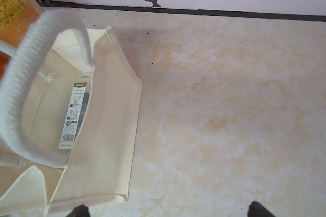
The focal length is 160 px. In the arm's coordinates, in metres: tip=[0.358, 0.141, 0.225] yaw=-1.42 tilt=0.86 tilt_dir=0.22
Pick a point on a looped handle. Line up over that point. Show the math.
Looped handle: at (18, 94)
Where the gripper would land: (180, 201)
Gap right in the image ≈ -0.080 m
Gap up in the image ≈ 0.057 m
Image right, in the arm's axes = (cos(yaw), sin(yaw)) = (cos(-1.42), sin(-1.42)) = (0.150, -0.989)
Image up, in the arm's axes = (-sin(yaw), cos(yaw)) = (0.989, 0.150)
Move = gap right × image right + gap up × image up = -0.080 × (0.150, -0.989) + 0.057 × (0.989, 0.150) = (0.044, 0.088) m
New position = tip + move = (0.358, 0.141) + (0.044, 0.088) = (0.402, 0.229) m
Distance to move = √(0.044² + 0.088²) = 0.098 m
Already lined up (within 0.02 m)? 0.098 ≥ 0.02, so no
